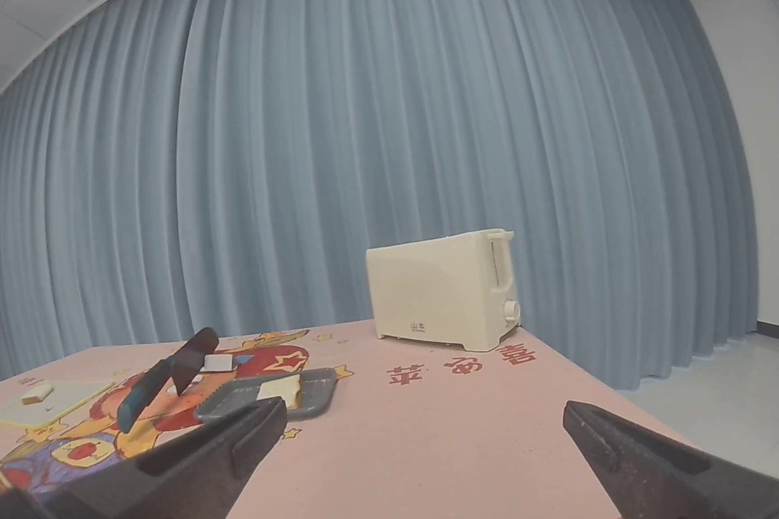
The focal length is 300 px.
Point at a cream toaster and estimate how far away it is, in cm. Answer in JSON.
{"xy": [444, 290], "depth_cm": 41.0}
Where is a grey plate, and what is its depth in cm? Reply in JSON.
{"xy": [231, 397], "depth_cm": 31.4}
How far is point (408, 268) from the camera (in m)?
0.447
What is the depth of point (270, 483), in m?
0.174
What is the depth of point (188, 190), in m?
1.065
